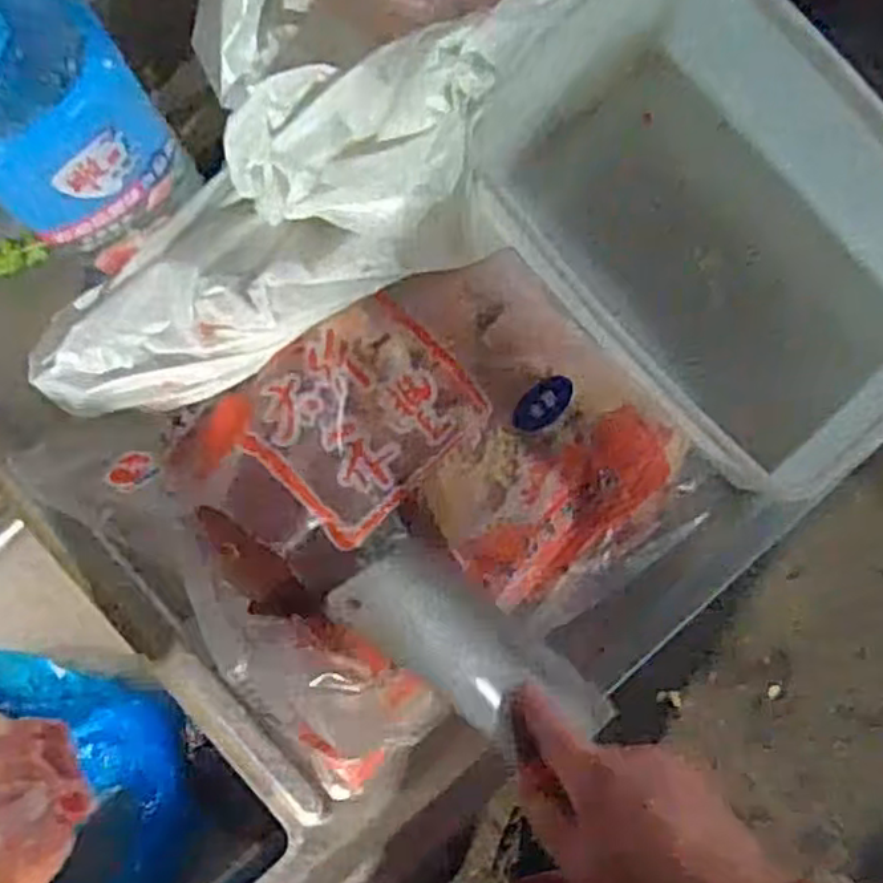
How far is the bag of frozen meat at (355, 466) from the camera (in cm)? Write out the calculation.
Endpoints: (205, 647), (596, 343)
Physical size: about 33.1 cm
Apparent size = sqrt((596 - 205)^2 + (647 - 343)^2) = 495 px
Focal length: about 900 px
Depth = focal length * physical size / apparent size = 900 * 33.1 / 495 = 60.2 cm
